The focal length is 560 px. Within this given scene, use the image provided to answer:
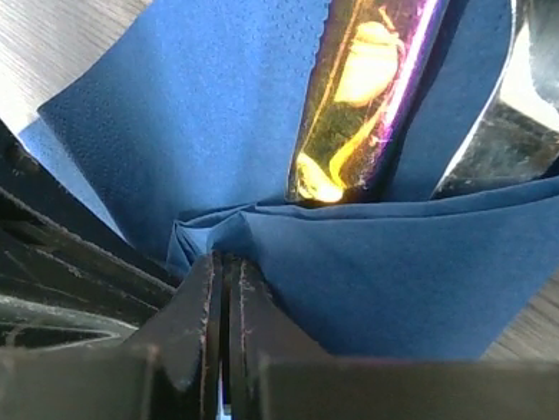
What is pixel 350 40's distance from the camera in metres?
0.09

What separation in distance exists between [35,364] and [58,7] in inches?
5.85

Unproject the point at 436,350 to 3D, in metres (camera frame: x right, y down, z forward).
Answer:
(0.030, 0.027, 0.111)

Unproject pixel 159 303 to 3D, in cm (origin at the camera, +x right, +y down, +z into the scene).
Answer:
(-3.2, 2.5, 14.8)

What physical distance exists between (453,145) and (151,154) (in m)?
0.09

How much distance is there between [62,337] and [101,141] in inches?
2.27

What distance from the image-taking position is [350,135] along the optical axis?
101 mm

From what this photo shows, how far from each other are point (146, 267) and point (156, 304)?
0.036 feet

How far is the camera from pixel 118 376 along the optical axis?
34 millimetres

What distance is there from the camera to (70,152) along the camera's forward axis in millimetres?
171

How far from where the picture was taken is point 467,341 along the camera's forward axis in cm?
10.6

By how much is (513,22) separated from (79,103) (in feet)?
0.41

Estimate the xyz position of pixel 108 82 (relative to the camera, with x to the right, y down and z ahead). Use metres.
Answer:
(-0.048, -0.035, 0.152)

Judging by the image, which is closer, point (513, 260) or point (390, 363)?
point (390, 363)

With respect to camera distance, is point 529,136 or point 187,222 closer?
point 529,136

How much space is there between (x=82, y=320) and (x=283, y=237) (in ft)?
0.19

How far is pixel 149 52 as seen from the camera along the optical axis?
13.5 centimetres

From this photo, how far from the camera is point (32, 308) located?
0.13 m

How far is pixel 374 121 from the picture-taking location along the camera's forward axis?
0.318 ft

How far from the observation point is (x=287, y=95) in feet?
0.37

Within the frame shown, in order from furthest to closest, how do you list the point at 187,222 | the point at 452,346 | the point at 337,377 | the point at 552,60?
the point at 187,222, the point at 452,346, the point at 552,60, the point at 337,377

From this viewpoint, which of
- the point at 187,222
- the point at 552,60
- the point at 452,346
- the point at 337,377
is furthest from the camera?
the point at 187,222
